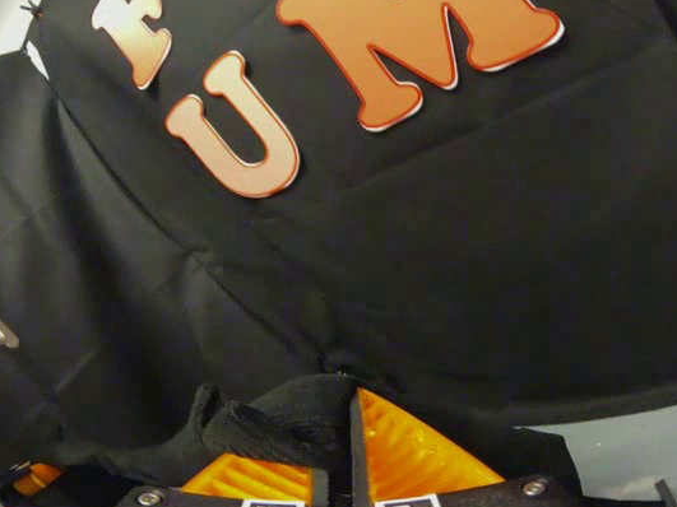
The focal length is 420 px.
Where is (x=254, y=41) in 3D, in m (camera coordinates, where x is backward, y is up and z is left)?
(-0.662, 0.454, 0.162)

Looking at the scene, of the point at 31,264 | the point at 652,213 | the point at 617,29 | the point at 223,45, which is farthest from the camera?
the point at 31,264

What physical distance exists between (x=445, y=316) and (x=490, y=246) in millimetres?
252

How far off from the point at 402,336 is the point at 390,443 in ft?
3.082

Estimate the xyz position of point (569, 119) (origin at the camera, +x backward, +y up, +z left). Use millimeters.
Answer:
(-523, 223, -362)

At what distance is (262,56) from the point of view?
676 mm

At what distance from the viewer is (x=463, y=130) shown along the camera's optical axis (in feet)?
2.018

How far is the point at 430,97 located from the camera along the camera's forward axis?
0.602 meters

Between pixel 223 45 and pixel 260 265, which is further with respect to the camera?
pixel 260 265

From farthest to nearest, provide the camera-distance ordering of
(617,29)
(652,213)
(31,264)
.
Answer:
(31,264)
(652,213)
(617,29)

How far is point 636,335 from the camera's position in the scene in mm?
715

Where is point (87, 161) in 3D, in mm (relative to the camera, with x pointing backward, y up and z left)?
(-1041, 296, 773)

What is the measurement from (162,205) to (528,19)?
0.995 meters

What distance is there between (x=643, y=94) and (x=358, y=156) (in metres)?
0.522

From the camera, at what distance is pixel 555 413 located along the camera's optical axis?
1.033 m

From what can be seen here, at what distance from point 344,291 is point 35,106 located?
3.997 ft

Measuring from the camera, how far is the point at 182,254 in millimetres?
1051

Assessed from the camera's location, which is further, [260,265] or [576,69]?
[260,265]

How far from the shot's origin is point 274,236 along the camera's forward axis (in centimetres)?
96.2

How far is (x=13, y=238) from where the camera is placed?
0.920m

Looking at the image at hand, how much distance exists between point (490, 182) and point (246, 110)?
0.504 metres

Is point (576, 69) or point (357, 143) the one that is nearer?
point (576, 69)

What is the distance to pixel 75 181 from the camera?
102.5 centimetres
